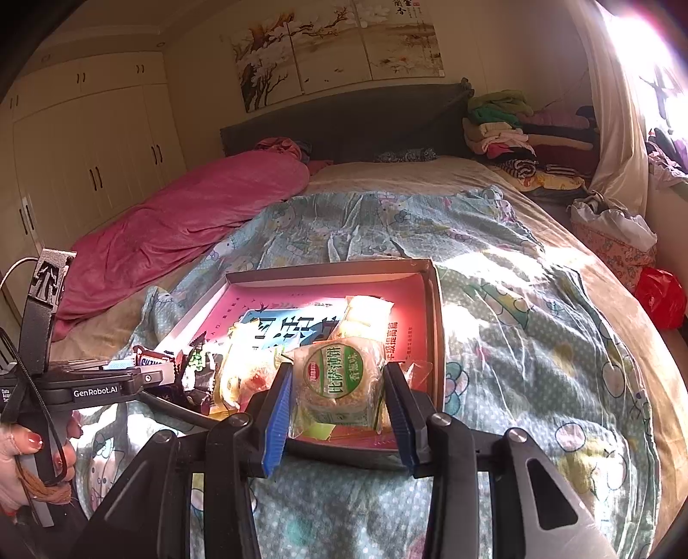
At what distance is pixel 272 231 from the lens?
0.609 metres

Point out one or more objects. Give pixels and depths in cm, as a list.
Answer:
- green label (337, 387): 10.4 cm
- soft cartoon quilt (516, 344): 19.7 cm

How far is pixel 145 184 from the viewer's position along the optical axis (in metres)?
1.878

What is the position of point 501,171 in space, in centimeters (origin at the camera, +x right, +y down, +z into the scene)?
(89.2, -72.1, 114.1)

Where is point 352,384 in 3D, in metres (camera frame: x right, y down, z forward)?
(0.005, 0.034, 0.104)

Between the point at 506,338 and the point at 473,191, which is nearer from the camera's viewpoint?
the point at 506,338

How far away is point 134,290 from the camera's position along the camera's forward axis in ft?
1.708

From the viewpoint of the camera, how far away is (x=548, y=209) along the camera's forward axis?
102.6 centimetres

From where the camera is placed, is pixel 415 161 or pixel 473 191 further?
pixel 415 161

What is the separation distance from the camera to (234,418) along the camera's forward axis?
0.245 ft

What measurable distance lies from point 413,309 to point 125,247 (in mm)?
729

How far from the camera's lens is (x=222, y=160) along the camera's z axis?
0.806m

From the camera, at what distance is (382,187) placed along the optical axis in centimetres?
83.0

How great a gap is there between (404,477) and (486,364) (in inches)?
4.42

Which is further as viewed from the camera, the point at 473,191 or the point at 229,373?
the point at 473,191

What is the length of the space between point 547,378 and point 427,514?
144 millimetres

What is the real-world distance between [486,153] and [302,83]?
1.621 meters

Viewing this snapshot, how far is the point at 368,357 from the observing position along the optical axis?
108 millimetres
